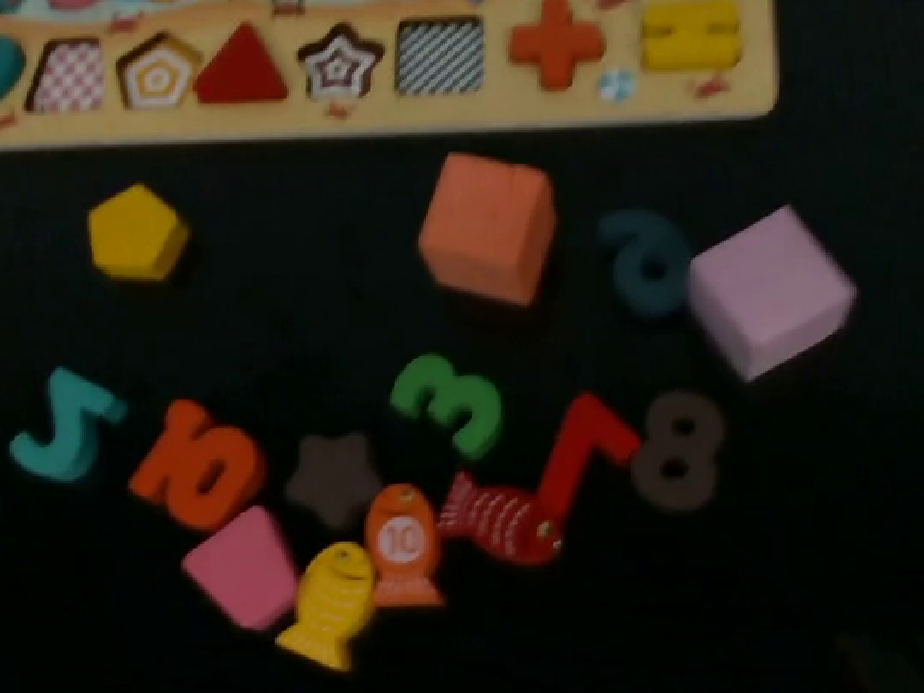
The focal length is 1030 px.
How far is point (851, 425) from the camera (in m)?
0.366
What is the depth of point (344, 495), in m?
0.371
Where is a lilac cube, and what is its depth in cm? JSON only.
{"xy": [769, 291], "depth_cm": 35.1}
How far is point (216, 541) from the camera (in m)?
0.377
